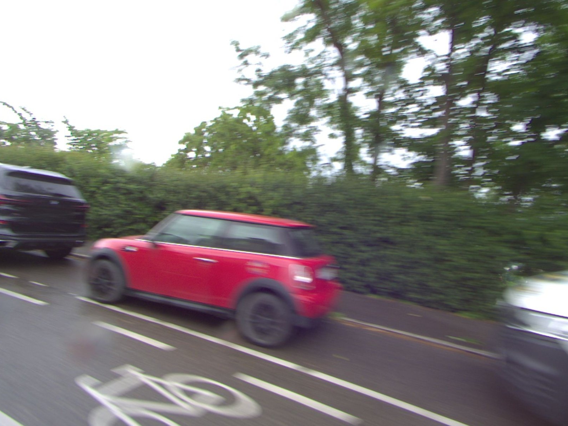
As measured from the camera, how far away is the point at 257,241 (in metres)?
4.28

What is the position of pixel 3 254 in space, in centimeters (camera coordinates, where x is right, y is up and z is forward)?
(-550, -79, 712)

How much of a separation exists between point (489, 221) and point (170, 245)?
5444mm

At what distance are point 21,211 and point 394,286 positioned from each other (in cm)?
693

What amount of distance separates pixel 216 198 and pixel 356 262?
3.83 meters

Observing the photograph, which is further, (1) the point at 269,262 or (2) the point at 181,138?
(2) the point at 181,138

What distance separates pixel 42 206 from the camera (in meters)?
6.45

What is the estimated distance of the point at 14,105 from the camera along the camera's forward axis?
1749cm

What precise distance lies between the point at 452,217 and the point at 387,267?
1.55 meters

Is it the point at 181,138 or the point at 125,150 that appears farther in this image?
the point at 181,138

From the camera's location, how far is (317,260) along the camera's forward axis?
4.29 metres

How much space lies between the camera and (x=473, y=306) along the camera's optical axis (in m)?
6.31

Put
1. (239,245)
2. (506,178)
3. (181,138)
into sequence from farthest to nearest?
1. (181,138)
2. (506,178)
3. (239,245)

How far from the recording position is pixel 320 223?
775 centimetres

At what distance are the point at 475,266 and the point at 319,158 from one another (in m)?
7.33

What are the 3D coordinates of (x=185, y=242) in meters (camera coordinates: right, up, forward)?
(-1.24, -0.36, 4.50)

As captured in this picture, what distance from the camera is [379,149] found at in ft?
33.3

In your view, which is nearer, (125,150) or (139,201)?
(139,201)

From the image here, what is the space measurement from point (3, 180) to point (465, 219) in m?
8.18

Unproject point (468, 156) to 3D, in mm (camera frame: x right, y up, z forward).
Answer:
(4968, 1472, 9279)

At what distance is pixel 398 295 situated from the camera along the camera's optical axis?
7193 mm

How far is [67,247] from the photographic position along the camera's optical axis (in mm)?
7518

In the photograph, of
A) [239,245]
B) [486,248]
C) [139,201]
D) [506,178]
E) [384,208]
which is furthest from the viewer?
[139,201]
